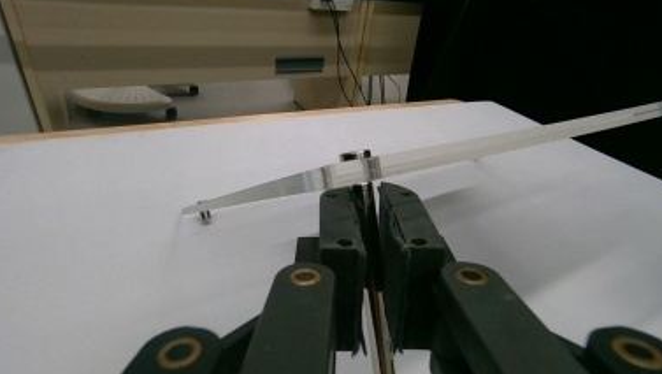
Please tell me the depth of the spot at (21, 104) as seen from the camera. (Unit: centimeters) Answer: 108.7 centimeters
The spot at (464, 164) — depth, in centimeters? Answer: 42.4 centimeters
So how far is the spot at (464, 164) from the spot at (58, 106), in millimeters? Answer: 1506 millimeters
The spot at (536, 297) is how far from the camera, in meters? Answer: 0.260 meters
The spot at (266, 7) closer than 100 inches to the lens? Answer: Yes
